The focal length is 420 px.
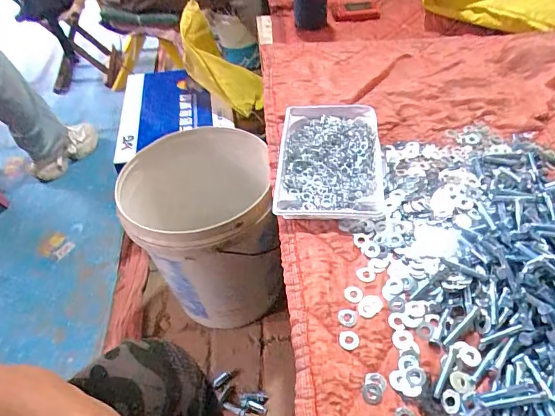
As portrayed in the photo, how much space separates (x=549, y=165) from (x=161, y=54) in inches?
44.24

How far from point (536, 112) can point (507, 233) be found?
0.296 m

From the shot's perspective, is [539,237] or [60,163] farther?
[60,163]

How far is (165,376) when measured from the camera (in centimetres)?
38.8

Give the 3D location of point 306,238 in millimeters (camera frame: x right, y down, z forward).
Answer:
(39, 40, 556)

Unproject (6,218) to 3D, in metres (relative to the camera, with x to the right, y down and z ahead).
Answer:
(-0.686, 0.026, 1.128)

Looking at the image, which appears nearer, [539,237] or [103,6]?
[539,237]

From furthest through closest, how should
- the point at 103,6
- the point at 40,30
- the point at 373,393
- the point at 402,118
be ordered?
the point at 40,30, the point at 103,6, the point at 402,118, the point at 373,393

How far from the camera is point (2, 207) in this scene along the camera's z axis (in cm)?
112.6

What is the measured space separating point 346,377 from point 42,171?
104.2 cm

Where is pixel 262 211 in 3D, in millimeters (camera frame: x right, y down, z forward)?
(-25, 6, 744)

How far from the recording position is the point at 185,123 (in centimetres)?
100.4

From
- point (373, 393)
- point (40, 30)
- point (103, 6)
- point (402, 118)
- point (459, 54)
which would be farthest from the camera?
point (40, 30)

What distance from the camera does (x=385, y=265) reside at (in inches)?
20.72

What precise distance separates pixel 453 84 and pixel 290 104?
0.291 meters

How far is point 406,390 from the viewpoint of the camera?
42.7 cm

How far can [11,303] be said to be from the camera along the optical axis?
40.24 inches

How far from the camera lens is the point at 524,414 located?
0.386m

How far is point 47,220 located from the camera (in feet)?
3.719

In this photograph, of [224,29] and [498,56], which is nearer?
[498,56]

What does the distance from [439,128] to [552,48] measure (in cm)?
26.8

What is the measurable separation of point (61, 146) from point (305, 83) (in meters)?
0.771

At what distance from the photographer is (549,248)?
46.8 centimetres
